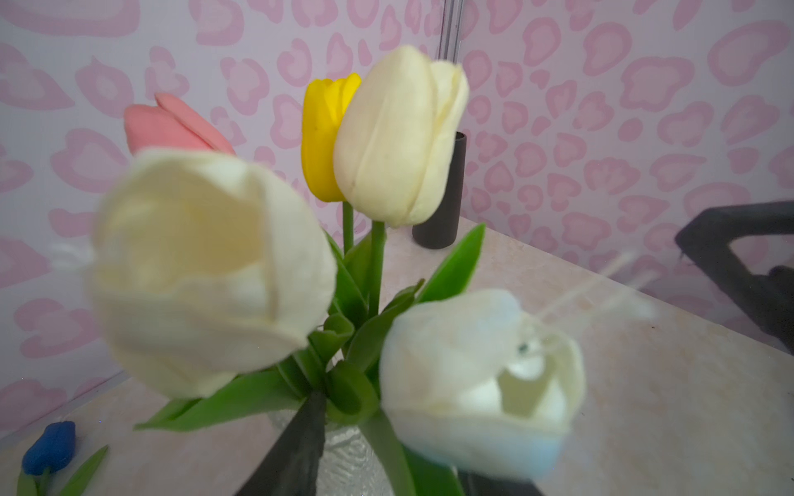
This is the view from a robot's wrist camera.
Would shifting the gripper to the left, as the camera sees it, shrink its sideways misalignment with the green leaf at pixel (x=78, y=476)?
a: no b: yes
b
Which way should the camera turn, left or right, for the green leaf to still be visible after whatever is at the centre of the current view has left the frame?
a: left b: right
a
